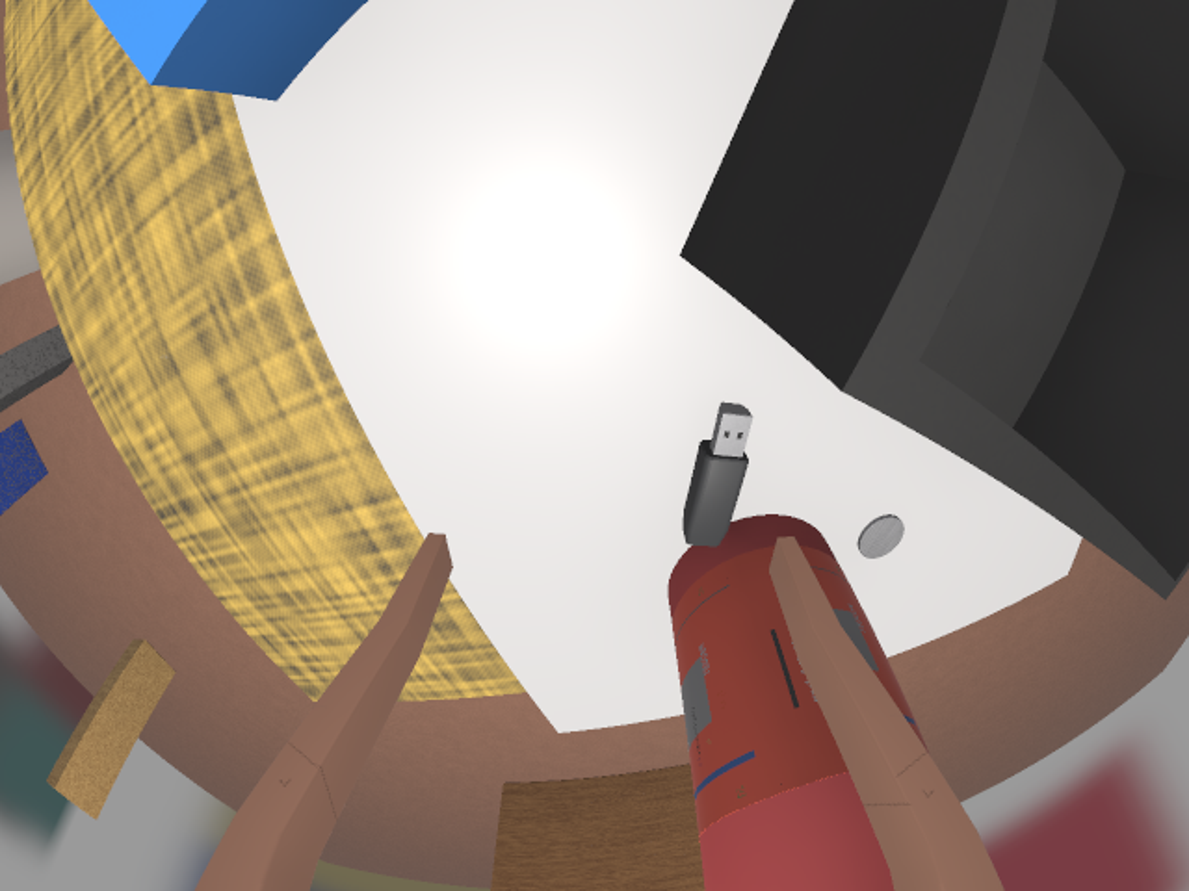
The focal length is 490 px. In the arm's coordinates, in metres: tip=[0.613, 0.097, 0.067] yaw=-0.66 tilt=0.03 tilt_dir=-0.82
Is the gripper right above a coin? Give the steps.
Coin: pixel (881, 537)
Going straight down, the gripper lands at: (608, 482)
Gap right in the image: about 0.095 m
Gap up in the image: about -0.024 m
Image right, in the arm's axes = (cos(yaw), sin(yaw)) = (cos(-0.66), sin(-0.66)) = (0.790, -0.613)
Image up, in the arm's axes = (-sin(yaw), cos(yaw)) = (0.613, 0.790)
Move = gap right * image right + gap up * image up = 0.095 * (0.790, -0.613) + (-0.024) * (0.613, 0.790) = (0.060, -0.077) m
Target = tip + move = (0.613, 0.097) + (0.060, -0.077) = (0.673, 0.020) m
Distance to move = sqrt(0.060^2 + (-0.077)^2) = 0.098 m
Lined up (within 0.02 m)? 0.098 >= 0.02, so no
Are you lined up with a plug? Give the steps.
Plug: pixel (718, 477)
Going straight down, the gripper lands at: (608, 482)
Gap right in the image: about 0.029 m
Gap up in the image: about 0.007 m
Image right, in the arm's axes = (cos(yaw), sin(yaw)) = (cos(-0.66), sin(-0.66)) = (0.790, -0.613)
Image up, in the arm's axes = (-sin(yaw), cos(yaw)) = (0.613, 0.790)
Move = gap right * image right + gap up * image up = 0.029 * (0.790, -0.613) + 0.007 * (0.613, 0.790) = (0.027, -0.012) m
Target = tip + move = (0.613, 0.097) + (0.027, -0.012) = (0.640, 0.085) m
Distance to move = sqrt(0.027^2 + (-0.012)^2) = 0.030 m
Lined up (within 0.02 m)? 0.030 >= 0.02, so no
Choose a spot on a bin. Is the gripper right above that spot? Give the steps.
Bin: pixel (1045, 292)
Going straight down, the gripper lands at: (608, 482)
Gap right in the image: about 0.137 m
Gap up in the image: about 0.067 m
Image right, in the arm's axes = (cos(yaw), sin(yaw)) = (cos(-0.66), sin(-0.66)) = (0.790, -0.613)
Image up, in the arm's axes = (-sin(yaw), cos(yaw)) = (0.613, 0.790)
Move = gap right * image right + gap up * image up = 0.137 * (0.790, -0.613) + 0.067 * (0.613, 0.790) = (0.149, -0.031) m
Target = tip + move = (0.613, 0.097) + (0.149, -0.031) = (0.762, 0.066) m
Distance to move = sqrt(0.149^2 + (-0.031)^2) = 0.152 m
Lined up (within 0.02 m)? 0.152 >= 0.02, so no
